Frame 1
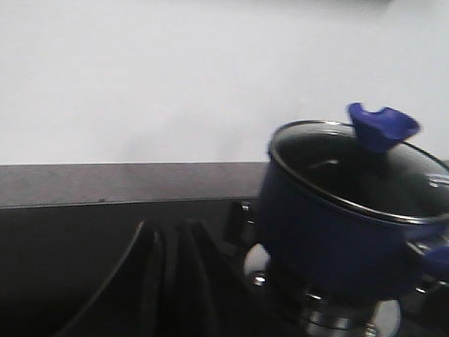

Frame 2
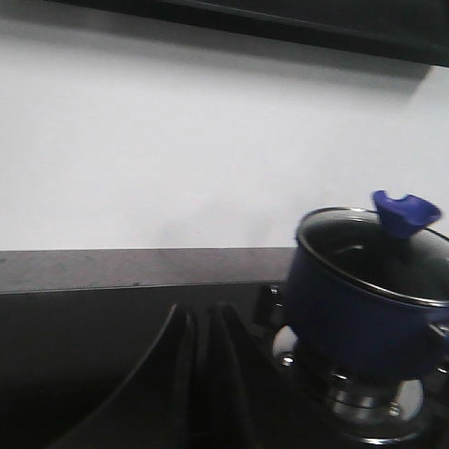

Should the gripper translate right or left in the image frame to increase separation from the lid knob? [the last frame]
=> left
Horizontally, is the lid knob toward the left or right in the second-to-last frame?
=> right
